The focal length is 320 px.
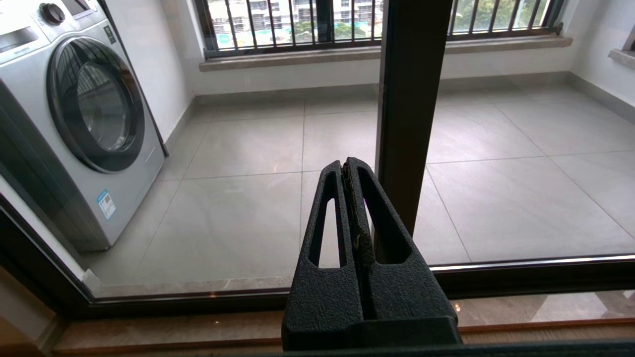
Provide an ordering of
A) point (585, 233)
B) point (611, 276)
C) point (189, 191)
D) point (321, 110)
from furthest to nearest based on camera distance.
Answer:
point (321, 110), point (189, 191), point (585, 233), point (611, 276)

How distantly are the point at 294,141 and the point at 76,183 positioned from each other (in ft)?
3.64

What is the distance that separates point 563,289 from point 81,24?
6.291 feet

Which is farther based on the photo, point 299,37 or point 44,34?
point 299,37

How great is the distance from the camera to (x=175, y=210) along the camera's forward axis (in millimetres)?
1503

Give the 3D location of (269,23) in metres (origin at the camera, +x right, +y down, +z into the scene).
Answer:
(-0.361, -1.140, 2.337)

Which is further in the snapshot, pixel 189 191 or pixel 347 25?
pixel 347 25

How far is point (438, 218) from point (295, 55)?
1.58 meters

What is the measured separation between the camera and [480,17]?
233.9 cm

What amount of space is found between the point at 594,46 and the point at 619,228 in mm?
1597

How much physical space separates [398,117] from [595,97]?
2325 mm

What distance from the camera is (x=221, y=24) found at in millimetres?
2328

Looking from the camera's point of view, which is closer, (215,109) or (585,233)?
(585,233)

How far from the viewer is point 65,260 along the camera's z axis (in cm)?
99.6

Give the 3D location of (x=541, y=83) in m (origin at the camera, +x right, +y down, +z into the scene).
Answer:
(1.627, -0.695, 2.300)

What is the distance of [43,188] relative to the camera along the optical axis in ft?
3.58

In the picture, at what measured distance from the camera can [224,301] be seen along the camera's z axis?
3.407 feet

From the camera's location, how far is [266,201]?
1515 mm

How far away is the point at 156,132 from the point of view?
5.785 feet

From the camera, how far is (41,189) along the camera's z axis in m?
1.09

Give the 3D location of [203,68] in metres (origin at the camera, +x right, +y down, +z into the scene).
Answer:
(-0.843, -0.804, 2.333)

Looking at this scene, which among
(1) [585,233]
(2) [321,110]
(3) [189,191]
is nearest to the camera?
(1) [585,233]

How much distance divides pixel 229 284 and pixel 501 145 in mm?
1548
